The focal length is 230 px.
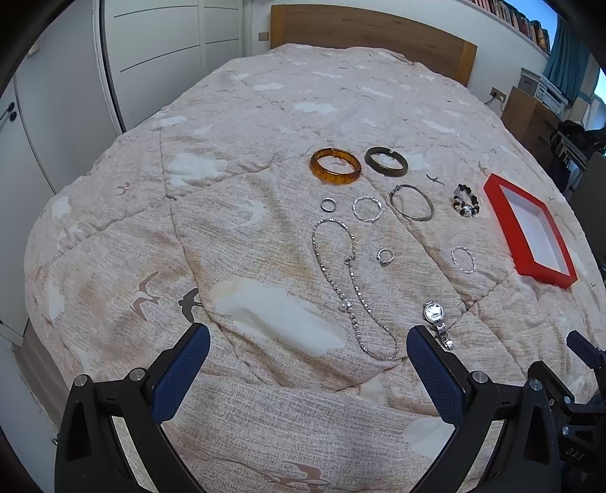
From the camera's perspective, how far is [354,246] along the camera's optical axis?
263 mm

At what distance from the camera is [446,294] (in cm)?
23.1

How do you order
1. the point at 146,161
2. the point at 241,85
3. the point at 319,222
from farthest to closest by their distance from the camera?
the point at 241,85 > the point at 146,161 > the point at 319,222

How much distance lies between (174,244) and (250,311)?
0.126 m

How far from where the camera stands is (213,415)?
0.120 metres

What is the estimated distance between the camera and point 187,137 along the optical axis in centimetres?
35.3

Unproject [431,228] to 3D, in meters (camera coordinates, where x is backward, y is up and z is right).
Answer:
(-0.276, 0.039, 0.162)

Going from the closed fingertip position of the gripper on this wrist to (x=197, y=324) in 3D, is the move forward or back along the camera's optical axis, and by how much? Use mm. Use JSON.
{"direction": "back", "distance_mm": 31}

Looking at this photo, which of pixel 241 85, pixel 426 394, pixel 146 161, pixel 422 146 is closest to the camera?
pixel 426 394

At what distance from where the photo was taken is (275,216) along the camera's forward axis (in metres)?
0.274

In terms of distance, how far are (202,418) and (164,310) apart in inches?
4.64

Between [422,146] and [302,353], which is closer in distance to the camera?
[302,353]

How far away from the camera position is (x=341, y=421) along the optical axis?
143mm

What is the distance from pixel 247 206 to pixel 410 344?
24.2 cm

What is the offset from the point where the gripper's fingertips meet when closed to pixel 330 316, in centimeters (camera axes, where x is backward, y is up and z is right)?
(-8.3, -1.9, 2.1)

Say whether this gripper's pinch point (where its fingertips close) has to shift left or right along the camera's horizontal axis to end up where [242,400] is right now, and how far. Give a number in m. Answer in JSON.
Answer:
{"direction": "left", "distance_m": 0.044}

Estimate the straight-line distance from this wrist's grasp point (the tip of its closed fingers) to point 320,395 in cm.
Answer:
6.9

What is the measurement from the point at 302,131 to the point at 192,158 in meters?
0.201

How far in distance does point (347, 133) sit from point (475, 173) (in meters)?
0.288

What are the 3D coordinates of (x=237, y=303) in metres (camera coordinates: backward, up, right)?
(-0.210, -0.043, -0.066)

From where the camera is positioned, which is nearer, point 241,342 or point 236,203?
point 241,342

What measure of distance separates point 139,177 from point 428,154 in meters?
0.535

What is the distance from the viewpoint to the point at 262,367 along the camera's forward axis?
0.589 ft

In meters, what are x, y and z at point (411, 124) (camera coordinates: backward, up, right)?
(-0.485, 0.343, 0.266)

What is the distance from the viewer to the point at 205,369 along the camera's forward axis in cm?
16.8

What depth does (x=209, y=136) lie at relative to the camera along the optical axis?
1.171ft
